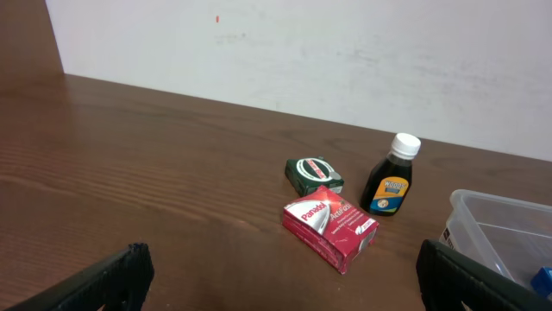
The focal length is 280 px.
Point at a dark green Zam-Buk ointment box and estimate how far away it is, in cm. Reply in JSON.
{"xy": [311, 174], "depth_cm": 38.8}
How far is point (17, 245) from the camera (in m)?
0.262
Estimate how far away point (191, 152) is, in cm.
43.8
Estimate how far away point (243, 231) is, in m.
0.317
